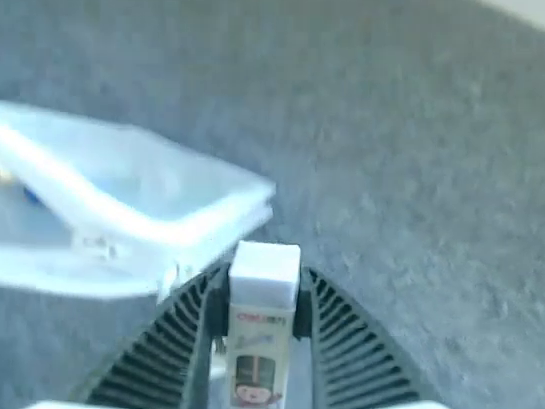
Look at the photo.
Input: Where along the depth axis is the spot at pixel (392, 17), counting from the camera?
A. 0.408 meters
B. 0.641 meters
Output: A.
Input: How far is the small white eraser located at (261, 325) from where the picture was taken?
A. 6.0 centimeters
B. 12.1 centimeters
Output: B.
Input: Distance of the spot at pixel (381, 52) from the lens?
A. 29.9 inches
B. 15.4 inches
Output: B.
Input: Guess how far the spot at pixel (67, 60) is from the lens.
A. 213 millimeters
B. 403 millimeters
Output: B.
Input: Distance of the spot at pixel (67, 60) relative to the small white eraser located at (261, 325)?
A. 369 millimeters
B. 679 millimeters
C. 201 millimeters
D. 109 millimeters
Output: A.
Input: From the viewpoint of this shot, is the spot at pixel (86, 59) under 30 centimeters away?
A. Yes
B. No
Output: B.
